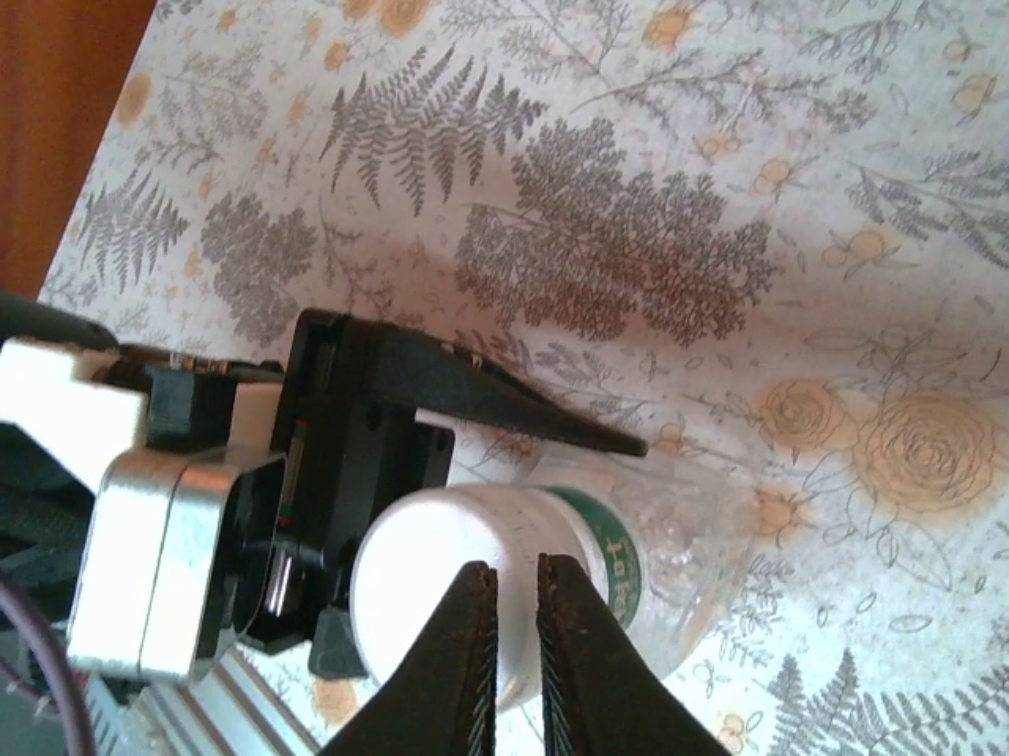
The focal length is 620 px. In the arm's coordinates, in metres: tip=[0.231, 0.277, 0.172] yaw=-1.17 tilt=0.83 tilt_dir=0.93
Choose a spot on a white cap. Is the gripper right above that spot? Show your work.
White cap: at (426, 577)
Going straight down, the gripper lands at: (523, 588)
Error right in the picture ≈ -0.018 m
Error up in the picture ≈ 0.001 m
Picture right, in the arm's axes = (cos(yaw), sin(yaw)) = (cos(-1.17), sin(-1.17)) = (0.390, -0.921)
Picture up, in the arm's axes = (-sin(yaw), cos(yaw)) = (0.921, 0.390)
Move = error right × picture right + error up × picture up = -0.018 × (0.390, -0.921) + 0.001 × (0.921, 0.390) = (-0.006, 0.017) m
Goal = tip + move = (0.231, 0.277) + (-0.006, 0.017) = (0.225, 0.294) m
Length of the move = √((-0.006)² + 0.017²) = 0.018 m
Lined up (within 0.02 m)? 0.018 < 0.02, so yes
